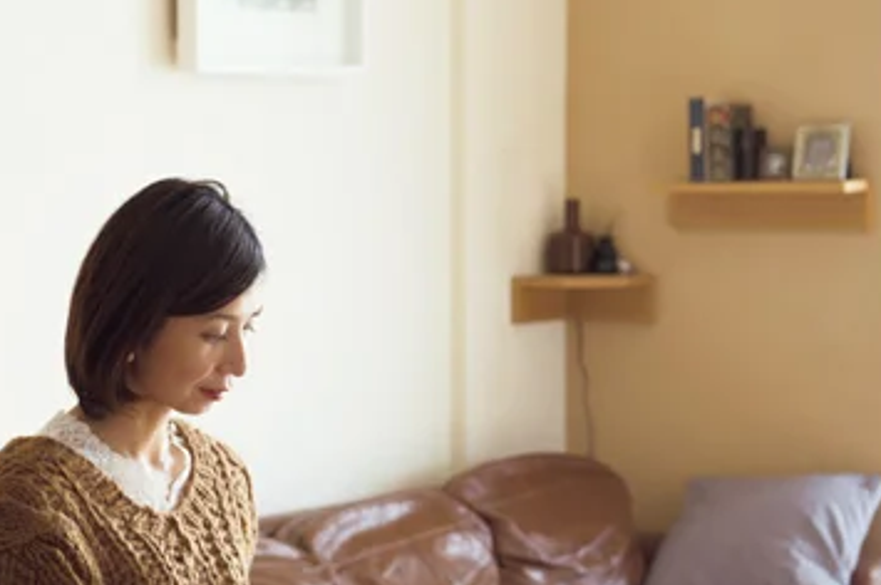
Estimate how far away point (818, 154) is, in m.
5.13
